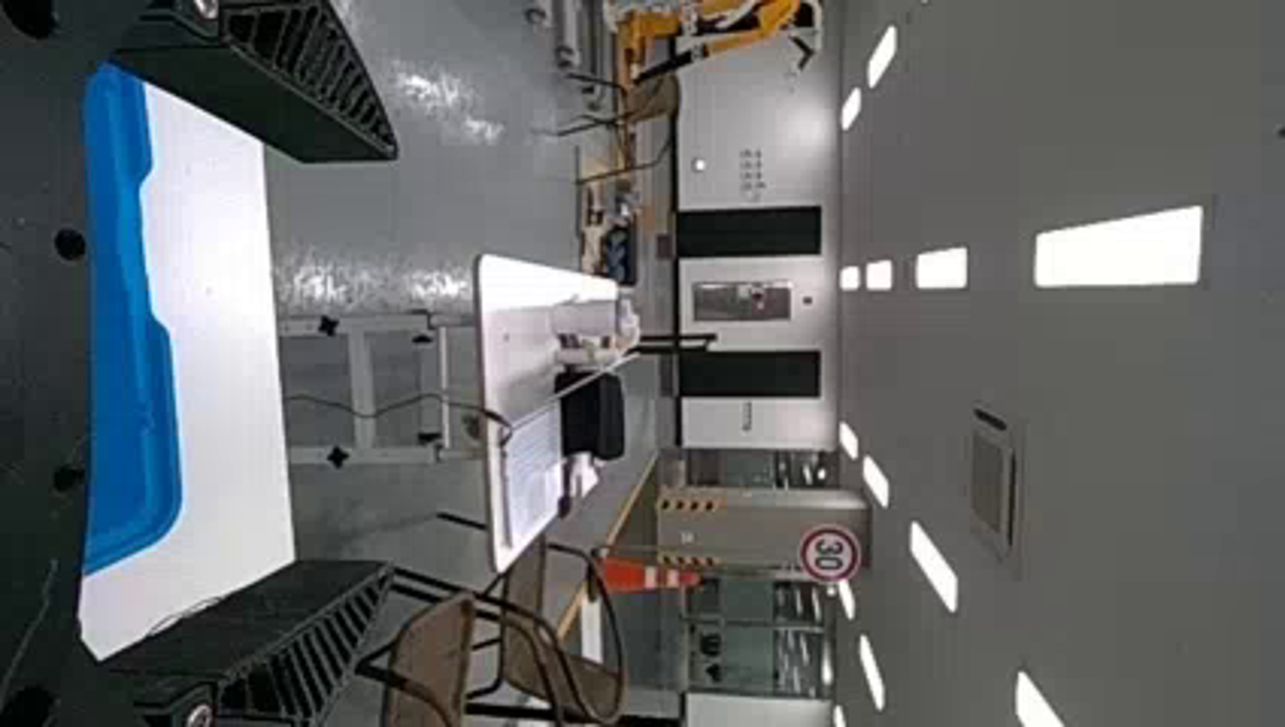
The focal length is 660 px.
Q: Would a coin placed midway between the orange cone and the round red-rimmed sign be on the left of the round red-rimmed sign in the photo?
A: Yes
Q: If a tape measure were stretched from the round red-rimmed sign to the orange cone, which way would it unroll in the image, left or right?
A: Left
